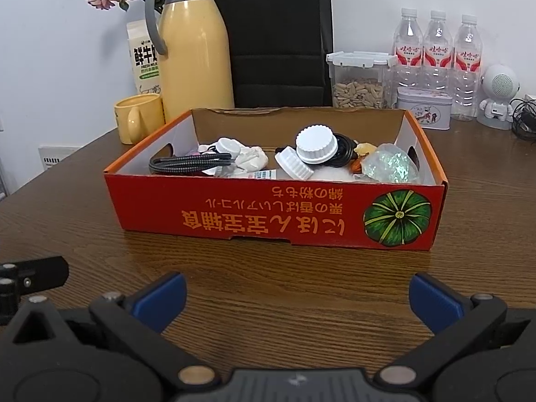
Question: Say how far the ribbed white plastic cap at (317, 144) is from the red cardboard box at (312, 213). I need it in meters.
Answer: Just about 0.073 meters.

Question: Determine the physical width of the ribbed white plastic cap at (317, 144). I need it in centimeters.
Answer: It measures about 4.1 centimeters.

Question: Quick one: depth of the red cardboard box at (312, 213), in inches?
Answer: It's about 11.7 inches away.

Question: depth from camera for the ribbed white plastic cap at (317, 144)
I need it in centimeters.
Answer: It's 33.1 centimeters away.

